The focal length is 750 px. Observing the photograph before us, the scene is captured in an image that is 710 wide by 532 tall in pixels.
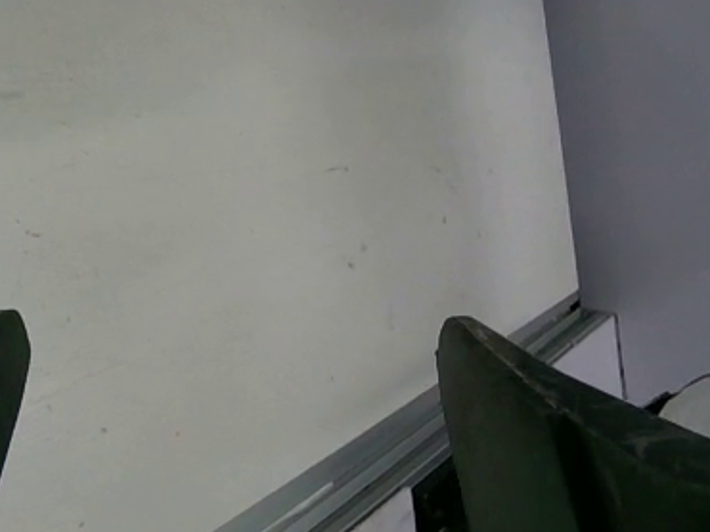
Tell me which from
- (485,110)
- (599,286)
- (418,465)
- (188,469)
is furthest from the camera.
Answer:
(599,286)

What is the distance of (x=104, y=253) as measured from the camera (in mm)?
304

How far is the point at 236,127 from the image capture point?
37.0 centimetres

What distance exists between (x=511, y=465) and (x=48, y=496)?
22.8 cm

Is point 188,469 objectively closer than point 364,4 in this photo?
Yes

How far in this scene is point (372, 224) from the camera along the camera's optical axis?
46.4cm

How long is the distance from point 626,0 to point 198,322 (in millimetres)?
553

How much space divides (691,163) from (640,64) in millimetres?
102

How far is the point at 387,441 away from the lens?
475mm

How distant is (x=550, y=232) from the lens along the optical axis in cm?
68.5

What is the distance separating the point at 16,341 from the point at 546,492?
100mm

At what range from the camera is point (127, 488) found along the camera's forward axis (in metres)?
0.311

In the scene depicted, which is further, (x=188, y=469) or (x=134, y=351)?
(x=188, y=469)

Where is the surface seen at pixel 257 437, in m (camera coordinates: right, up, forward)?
(-0.049, -0.086, 0.376)

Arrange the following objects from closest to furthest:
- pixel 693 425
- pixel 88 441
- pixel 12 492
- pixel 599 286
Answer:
1. pixel 12 492
2. pixel 88 441
3. pixel 693 425
4. pixel 599 286

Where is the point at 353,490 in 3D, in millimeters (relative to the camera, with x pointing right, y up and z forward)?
(-2, -132, 448)

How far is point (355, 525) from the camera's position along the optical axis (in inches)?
17.21

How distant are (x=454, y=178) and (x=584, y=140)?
0.874ft

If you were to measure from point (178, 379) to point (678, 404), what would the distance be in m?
0.298

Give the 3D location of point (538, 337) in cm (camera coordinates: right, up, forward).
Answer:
(15.9, -6.3, 68.7)

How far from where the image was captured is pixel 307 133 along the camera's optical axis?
0.415m

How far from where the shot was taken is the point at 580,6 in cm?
73.1
